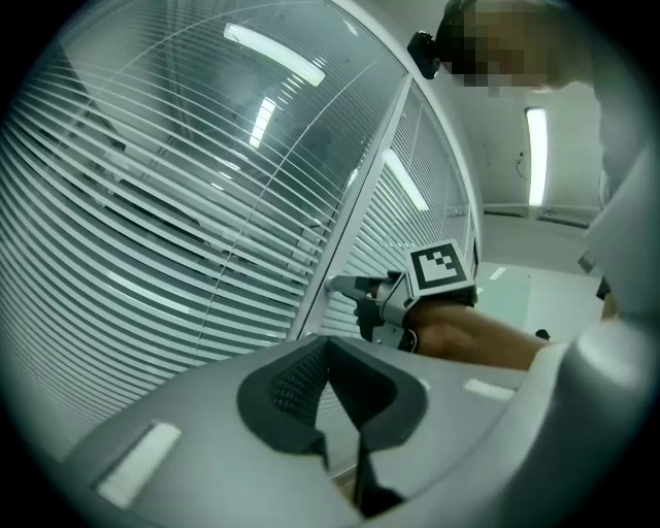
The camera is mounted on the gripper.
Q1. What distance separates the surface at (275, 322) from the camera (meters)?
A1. 0.265 meters.

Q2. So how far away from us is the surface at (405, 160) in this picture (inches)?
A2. 18.5 inches.

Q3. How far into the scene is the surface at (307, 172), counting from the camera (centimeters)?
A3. 27.7 centimeters.

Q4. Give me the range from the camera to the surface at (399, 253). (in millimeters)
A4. 482 millimeters.

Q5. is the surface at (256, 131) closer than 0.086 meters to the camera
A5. Nope.

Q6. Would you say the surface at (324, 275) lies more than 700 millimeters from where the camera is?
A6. Nope.

